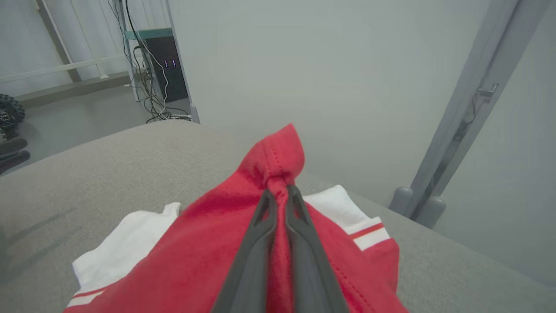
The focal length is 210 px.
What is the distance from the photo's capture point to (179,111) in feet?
5.436

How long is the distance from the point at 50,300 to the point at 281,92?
2.105 ft

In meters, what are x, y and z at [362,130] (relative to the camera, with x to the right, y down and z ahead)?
(0.217, -0.111, 0.546)

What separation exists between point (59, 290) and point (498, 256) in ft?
2.545

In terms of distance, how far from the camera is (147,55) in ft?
5.029

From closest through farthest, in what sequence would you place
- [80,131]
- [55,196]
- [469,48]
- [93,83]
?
1. [55,196]
2. [469,48]
3. [80,131]
4. [93,83]

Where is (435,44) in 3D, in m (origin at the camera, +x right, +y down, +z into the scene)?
(0.288, -0.235, 0.375)

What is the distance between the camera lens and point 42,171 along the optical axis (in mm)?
377

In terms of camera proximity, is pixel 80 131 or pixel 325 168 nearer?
pixel 325 168

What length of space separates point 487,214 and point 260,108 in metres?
0.677

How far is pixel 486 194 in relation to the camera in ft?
1.423

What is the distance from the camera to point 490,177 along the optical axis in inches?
16.39

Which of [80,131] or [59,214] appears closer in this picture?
[59,214]

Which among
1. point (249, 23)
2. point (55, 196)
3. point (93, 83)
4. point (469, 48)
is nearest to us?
point (55, 196)

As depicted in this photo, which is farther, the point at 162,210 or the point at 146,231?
the point at 162,210

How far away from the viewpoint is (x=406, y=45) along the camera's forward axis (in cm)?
40.5

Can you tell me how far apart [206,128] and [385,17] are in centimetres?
44.8

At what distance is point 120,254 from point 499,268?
41.2cm

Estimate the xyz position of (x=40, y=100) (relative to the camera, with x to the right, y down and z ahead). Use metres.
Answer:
(-1.966, -0.613, 1.687)

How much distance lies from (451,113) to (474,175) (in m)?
0.143

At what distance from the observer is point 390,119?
490 mm

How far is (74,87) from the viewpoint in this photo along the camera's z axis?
2.014m

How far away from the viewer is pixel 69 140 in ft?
4.314
